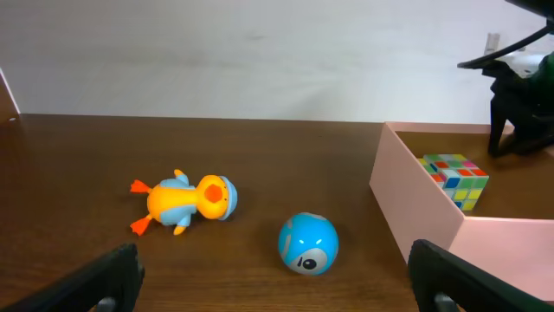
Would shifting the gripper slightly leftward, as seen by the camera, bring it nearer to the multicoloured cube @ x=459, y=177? No
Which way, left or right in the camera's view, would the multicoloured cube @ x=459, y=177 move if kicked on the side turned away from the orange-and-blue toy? Left
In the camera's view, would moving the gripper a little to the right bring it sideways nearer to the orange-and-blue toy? No
